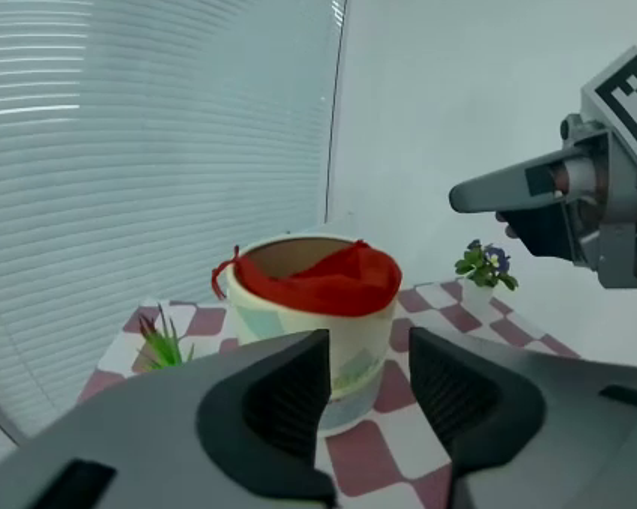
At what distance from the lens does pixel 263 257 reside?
0.296 m

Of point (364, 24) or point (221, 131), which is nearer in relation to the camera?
point (221, 131)

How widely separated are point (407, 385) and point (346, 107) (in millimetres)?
813

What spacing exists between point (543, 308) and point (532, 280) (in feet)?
0.434

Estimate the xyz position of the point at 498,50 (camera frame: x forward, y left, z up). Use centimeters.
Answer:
(44.0, -60.3, 72.2)

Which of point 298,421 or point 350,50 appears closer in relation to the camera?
point 298,421

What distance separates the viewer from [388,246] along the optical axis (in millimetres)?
1010

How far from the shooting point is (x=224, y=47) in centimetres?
39.9

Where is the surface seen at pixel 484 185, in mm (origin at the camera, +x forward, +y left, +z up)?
(128, -117, 47)

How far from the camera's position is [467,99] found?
1.924 feet

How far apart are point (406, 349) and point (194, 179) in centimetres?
55.8

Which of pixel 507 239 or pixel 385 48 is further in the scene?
pixel 385 48

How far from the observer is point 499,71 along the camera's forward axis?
1.543ft

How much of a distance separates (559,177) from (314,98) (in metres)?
0.716

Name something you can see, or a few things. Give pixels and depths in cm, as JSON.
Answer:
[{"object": "container", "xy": [350, 343], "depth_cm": 18.0}]

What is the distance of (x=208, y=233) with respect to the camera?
0.557 meters

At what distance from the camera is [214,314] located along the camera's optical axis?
44.6 centimetres

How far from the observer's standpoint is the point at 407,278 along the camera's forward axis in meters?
0.988
